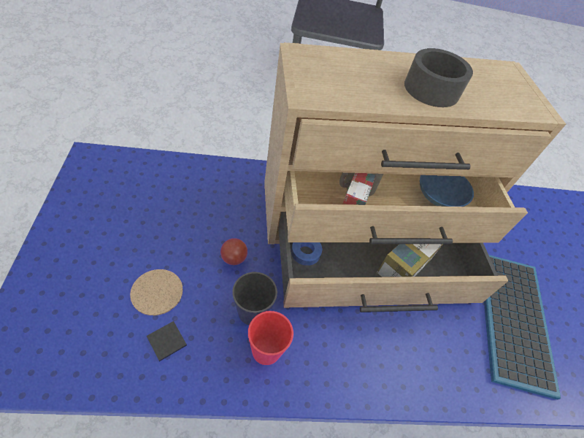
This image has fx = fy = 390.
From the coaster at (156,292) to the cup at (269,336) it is 24.1cm.
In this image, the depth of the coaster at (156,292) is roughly 77.3cm.
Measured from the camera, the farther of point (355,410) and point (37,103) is point (37,103).
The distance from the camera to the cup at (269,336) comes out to 74.6cm.
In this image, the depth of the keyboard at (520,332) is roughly 81.5cm.
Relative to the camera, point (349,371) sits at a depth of 73.4cm.
